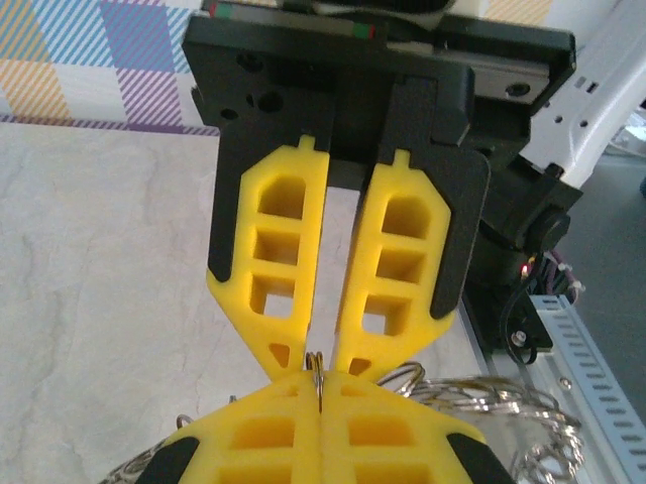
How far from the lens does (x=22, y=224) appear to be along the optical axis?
43.6 cm

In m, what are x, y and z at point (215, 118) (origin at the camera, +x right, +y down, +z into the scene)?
(-0.032, -0.039, 0.123)

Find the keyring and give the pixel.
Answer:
[318,376]

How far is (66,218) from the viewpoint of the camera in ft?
1.473

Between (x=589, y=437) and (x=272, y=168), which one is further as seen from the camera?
(x=589, y=437)

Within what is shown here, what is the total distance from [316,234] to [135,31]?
0.604 meters

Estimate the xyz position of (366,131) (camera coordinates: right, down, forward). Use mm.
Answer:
(14, -31, 111)

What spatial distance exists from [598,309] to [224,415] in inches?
18.64

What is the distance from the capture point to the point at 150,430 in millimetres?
294

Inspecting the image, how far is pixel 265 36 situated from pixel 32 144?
60.6cm

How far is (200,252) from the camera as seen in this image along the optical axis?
0.430 m

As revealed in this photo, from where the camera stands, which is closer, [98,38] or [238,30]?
[238,30]

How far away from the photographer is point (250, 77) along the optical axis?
0.326 feet

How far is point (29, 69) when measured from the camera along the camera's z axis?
0.582 meters

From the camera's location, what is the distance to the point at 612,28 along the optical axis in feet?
0.960

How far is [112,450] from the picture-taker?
0.282 meters

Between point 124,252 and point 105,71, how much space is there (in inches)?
13.23

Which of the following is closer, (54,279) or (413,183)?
(413,183)
